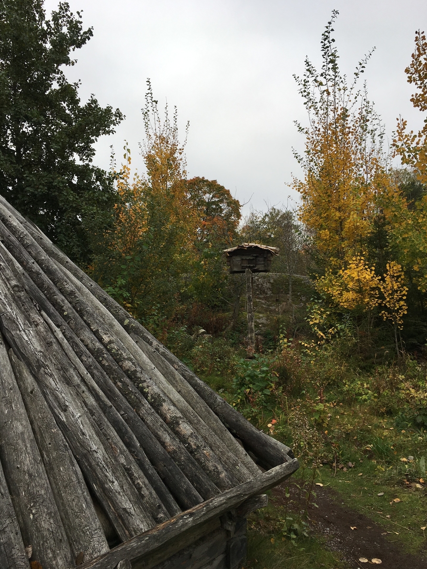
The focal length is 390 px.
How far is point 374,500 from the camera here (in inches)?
175

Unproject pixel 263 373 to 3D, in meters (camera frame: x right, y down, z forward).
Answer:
(0.86, 1.54, 6.65)

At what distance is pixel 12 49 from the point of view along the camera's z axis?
30.1 feet

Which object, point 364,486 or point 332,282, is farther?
point 332,282

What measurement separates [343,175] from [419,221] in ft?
11.3

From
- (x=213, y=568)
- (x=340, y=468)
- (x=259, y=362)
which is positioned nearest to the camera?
(x=213, y=568)

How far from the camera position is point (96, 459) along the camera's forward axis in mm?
2169

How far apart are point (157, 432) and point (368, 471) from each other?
359cm

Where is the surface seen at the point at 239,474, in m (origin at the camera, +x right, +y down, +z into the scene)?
(0.18, 1.34, 2.70)

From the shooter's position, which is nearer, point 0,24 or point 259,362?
point 259,362

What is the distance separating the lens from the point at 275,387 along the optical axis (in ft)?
23.1

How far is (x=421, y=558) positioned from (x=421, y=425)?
2472 millimetres

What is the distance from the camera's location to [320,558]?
356cm

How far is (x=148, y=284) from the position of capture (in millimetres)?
7705

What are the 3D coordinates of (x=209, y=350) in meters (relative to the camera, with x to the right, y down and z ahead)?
(-0.10, 1.54, 9.08)

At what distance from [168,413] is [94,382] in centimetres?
59

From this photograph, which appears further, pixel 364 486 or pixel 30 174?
pixel 30 174

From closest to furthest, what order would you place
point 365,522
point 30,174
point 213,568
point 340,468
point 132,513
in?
1. point 132,513
2. point 213,568
3. point 365,522
4. point 340,468
5. point 30,174

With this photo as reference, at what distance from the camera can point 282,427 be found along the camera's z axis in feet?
19.0

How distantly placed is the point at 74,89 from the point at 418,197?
15906mm

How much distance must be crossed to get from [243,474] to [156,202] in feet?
25.4

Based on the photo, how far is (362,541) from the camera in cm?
383

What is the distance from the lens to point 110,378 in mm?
2899
